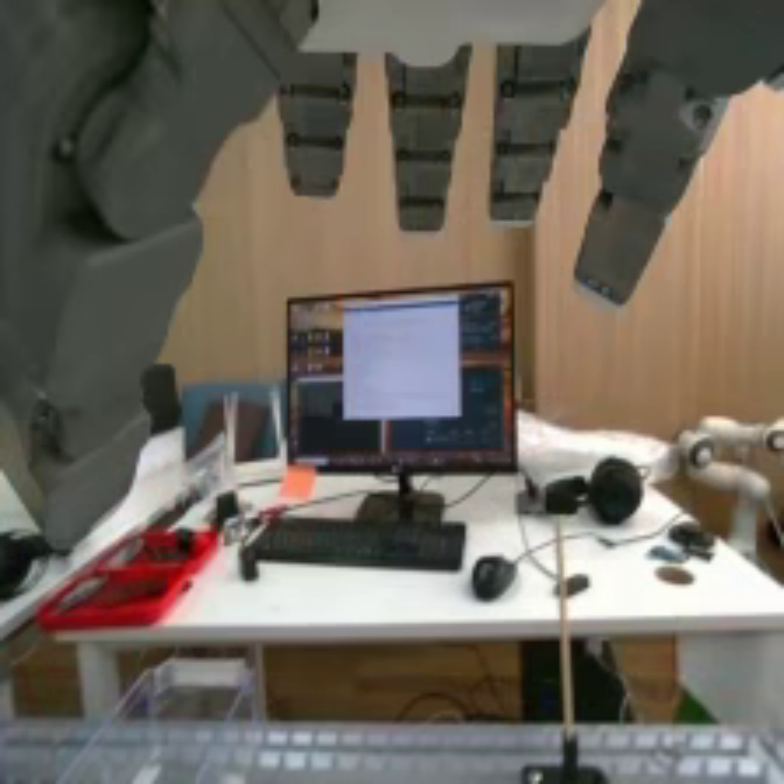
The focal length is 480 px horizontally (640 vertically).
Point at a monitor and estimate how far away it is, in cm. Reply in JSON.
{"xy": [397, 376], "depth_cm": 110.0}
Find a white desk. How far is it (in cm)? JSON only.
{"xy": [351, 603], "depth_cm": 79.3}
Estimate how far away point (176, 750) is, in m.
0.436
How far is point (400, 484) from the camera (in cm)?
116.7
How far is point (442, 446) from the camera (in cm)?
107.5
